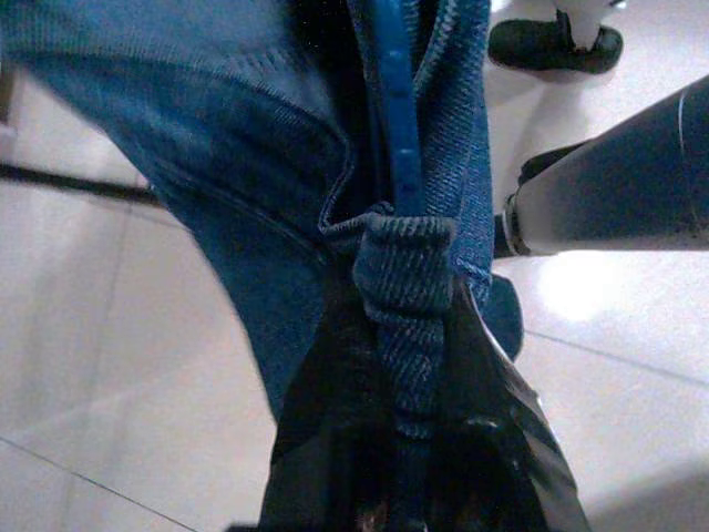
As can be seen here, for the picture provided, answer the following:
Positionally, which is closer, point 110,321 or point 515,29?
point 515,29

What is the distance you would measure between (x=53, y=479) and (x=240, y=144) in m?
1.174

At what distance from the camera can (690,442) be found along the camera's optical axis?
0.661m

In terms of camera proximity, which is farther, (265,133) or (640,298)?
(640,298)

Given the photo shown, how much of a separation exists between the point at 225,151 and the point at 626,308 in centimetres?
71.0

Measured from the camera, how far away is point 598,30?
617 mm

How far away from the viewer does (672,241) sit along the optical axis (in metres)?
0.227

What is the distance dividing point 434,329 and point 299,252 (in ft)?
0.221

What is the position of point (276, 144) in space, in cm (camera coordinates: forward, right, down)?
(12.1, -2.2, -3.3)

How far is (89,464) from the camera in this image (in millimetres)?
951

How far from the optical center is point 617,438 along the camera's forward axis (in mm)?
674

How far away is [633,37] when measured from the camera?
0.641m

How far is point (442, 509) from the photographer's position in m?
0.062

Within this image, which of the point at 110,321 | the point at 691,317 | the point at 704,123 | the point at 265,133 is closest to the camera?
the point at 265,133

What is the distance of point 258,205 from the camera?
0.128 meters

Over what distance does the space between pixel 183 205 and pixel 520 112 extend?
0.661 metres

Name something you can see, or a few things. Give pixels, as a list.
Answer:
- blue plastic hanger [398, 123]

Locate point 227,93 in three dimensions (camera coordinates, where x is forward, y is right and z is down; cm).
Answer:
(12.3, -3.6, -4.8)
